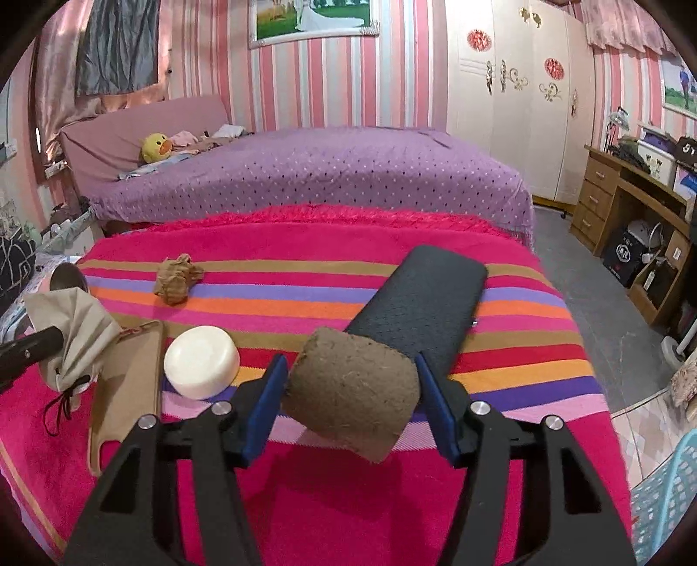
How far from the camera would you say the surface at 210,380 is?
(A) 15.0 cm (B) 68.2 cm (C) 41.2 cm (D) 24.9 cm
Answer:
A
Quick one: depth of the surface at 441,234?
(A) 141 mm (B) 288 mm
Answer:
B
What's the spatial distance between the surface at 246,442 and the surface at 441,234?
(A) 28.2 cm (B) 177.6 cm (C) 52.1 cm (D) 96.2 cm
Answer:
A
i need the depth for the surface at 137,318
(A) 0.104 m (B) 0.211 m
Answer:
B
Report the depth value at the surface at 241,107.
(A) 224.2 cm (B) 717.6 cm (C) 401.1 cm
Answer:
A
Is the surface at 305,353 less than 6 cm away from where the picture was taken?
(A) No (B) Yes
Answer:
A
